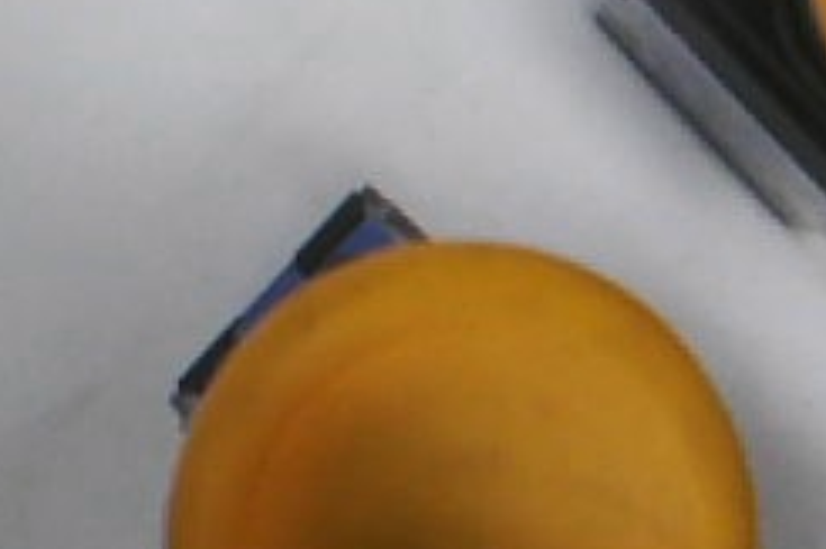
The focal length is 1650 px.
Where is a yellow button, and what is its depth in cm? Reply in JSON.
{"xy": [463, 500], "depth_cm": 10.4}
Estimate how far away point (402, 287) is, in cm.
10.6
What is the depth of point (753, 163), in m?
0.172
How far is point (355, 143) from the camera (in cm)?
18.0
